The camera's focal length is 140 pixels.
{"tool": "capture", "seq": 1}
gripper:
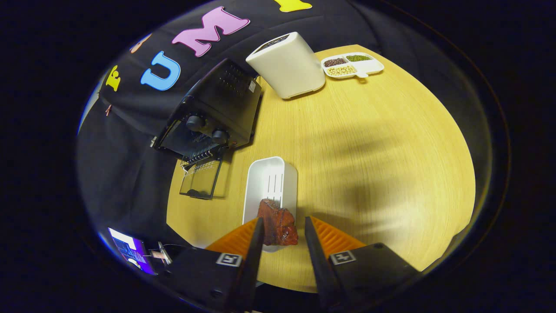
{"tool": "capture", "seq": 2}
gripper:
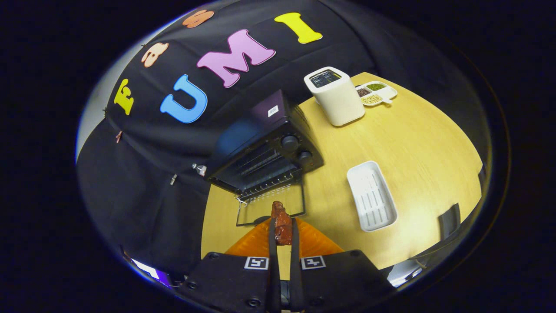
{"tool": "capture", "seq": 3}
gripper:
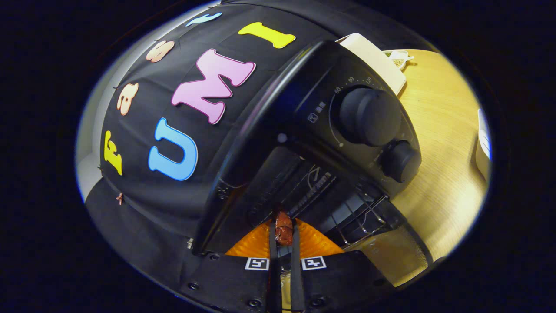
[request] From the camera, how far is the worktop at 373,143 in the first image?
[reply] about 17.6 cm
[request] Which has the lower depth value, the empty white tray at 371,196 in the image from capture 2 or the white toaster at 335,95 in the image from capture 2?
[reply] the empty white tray
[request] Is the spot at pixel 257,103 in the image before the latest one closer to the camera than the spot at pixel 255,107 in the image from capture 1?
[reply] no
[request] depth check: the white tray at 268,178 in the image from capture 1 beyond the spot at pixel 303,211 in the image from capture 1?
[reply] yes
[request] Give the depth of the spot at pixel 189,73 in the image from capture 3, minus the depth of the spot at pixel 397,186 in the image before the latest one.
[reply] 19.2 cm
